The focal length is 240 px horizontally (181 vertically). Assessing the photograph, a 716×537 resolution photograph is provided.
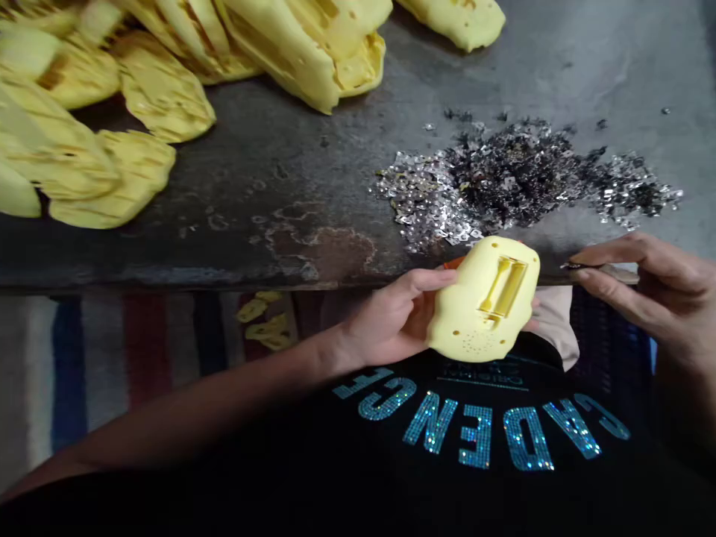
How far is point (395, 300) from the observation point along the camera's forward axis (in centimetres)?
16.2

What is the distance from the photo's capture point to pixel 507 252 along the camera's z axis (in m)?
0.14

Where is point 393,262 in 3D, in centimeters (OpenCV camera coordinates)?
(3.2, -0.7, 23.9)

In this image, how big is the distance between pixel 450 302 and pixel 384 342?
0.07 meters

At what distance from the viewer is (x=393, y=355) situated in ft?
0.65

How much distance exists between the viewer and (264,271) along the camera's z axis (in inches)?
11.09

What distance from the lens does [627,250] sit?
94mm

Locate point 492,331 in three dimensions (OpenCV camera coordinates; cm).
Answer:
(8.3, 5.7, 14.2)

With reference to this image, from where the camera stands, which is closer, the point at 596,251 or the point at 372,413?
the point at 596,251

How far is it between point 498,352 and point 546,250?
140mm

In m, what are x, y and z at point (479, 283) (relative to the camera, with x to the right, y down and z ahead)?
(0.075, 0.014, 0.145)

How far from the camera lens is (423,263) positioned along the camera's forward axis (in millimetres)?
230

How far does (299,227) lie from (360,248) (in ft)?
0.21

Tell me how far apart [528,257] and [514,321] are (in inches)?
2.41

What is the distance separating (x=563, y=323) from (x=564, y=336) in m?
0.03

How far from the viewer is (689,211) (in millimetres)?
137

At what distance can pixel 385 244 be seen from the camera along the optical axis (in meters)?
0.24

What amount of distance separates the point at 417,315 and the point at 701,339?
0.630ft

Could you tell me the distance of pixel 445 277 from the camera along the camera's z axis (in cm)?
14.7
